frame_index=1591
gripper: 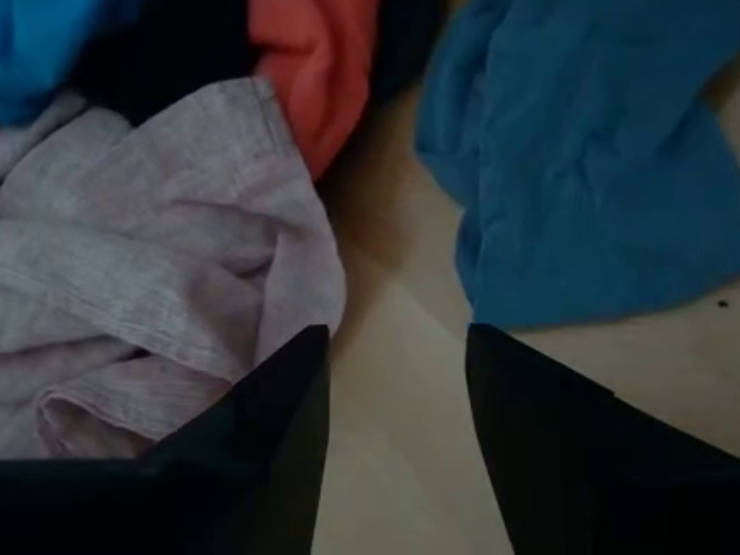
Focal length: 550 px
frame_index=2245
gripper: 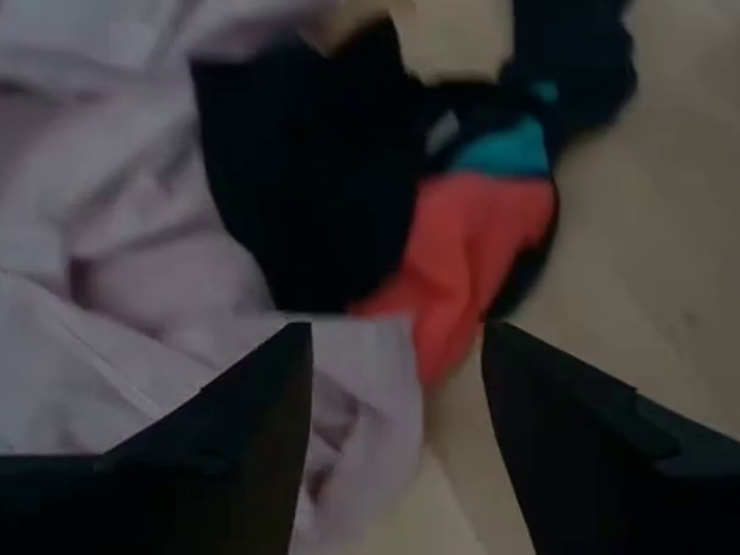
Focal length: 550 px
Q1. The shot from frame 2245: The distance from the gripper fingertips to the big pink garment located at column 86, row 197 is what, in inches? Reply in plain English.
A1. It's 8.5 in.

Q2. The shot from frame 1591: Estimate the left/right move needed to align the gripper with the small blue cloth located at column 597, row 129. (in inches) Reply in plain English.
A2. I'd say 2.4 in right.

